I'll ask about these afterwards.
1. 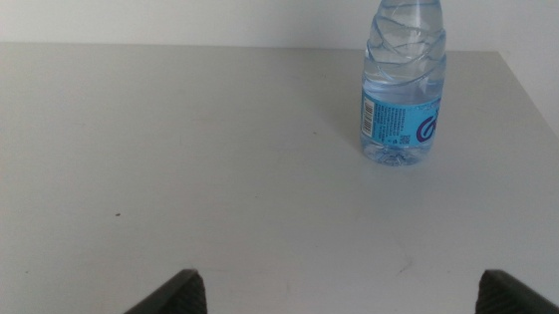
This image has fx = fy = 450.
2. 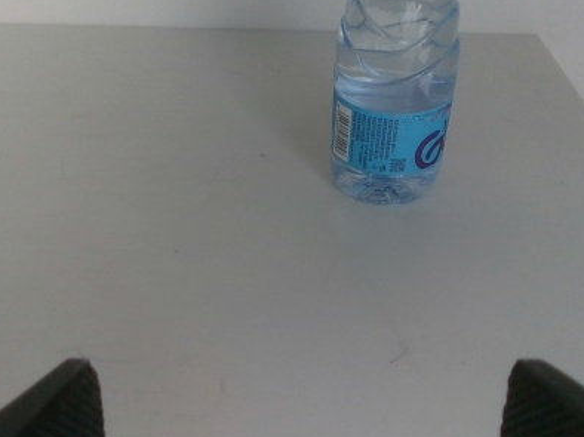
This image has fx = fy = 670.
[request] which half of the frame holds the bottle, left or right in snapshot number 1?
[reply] right
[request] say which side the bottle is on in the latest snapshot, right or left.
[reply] right
